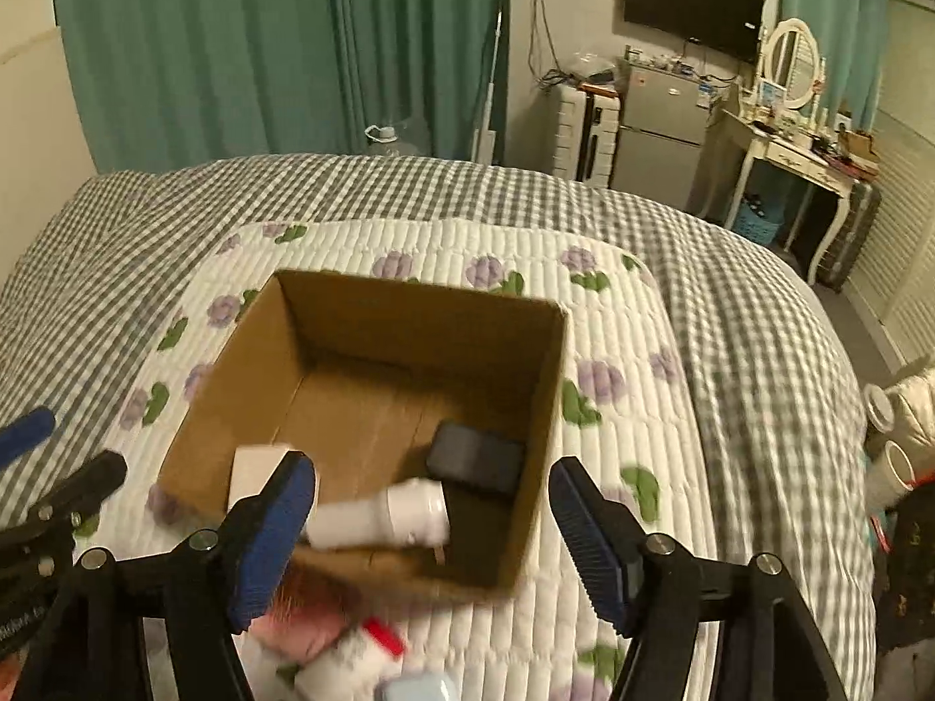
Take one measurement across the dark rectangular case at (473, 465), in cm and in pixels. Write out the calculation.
Physical span: about 4.0 cm
Endpoints: (468, 486), (483, 430)
Apparent span = sqrt((483 - 468)^2 + (486 - 430)^2) = 58 px
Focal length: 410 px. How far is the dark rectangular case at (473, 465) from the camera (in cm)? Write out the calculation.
Distance = focal length * physical span / apparent span = 410 * 4.0 / 58 = 28.3 cm
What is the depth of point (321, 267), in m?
0.45
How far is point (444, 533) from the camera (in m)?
0.24
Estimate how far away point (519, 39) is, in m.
1.56
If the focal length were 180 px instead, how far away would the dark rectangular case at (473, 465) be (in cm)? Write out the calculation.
Distance = focal length * physical span / apparent span = 180 * 4.0 / 58 = 12.4 cm
